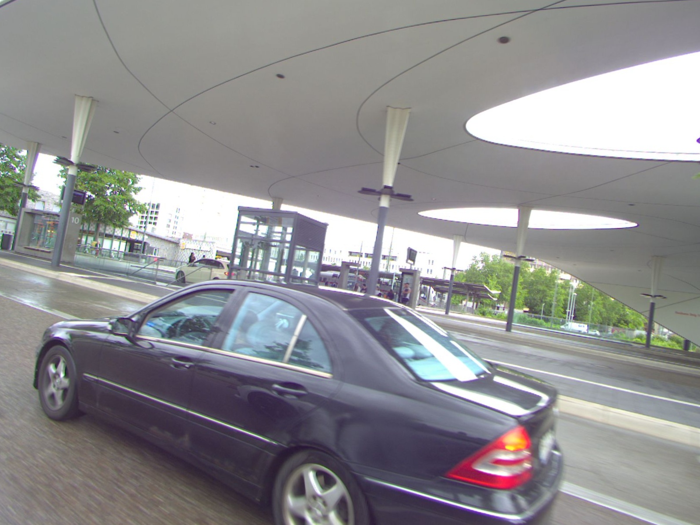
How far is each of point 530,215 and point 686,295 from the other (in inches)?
995

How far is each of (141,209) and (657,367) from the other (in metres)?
47.6

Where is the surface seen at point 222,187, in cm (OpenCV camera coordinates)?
(-955, -537, 3242)

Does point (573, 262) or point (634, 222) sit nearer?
point (634, 222)

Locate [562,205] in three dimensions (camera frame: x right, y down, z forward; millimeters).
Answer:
(10974, -2812, 22265)

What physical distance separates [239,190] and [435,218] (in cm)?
1499

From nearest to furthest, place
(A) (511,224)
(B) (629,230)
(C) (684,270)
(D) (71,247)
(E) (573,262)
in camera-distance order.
1. (D) (71,247)
2. (B) (629,230)
3. (A) (511,224)
4. (C) (684,270)
5. (E) (573,262)

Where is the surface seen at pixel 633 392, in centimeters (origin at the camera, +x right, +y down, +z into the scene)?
(550, 243, 829)

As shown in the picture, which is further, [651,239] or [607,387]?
[651,239]

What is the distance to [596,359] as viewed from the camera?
16.1 meters

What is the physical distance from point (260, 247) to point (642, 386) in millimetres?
12597

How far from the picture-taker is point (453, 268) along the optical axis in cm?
3546

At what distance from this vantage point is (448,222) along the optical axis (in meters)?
33.8

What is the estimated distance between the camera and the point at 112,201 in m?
44.1

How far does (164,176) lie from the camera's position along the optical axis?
105 feet

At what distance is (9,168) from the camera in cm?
4683

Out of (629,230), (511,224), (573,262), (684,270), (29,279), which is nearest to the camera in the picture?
(29,279)

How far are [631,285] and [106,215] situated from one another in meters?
52.9

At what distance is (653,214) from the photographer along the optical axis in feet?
69.2

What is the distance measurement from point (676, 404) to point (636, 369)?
8.44 m

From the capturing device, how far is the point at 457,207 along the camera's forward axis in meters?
27.0

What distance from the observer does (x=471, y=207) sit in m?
26.3

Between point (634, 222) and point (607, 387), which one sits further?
point (634, 222)
